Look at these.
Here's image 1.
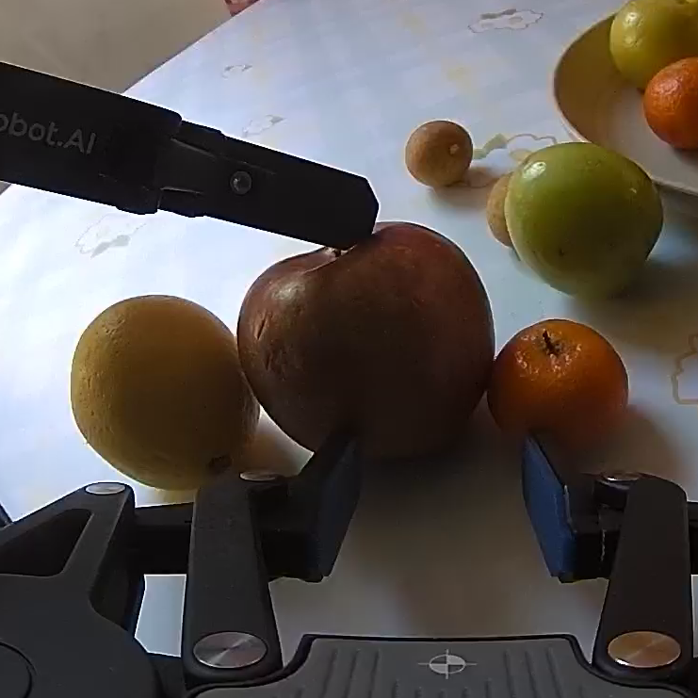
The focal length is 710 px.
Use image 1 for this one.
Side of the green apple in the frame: right.
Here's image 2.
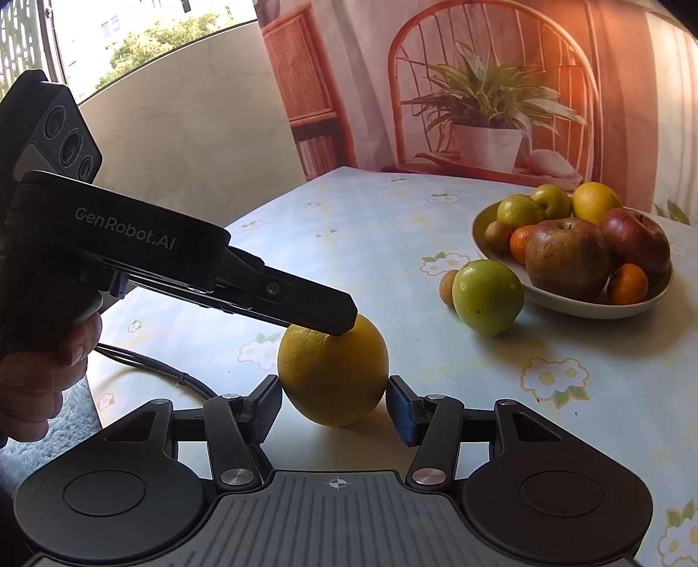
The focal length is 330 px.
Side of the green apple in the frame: right.
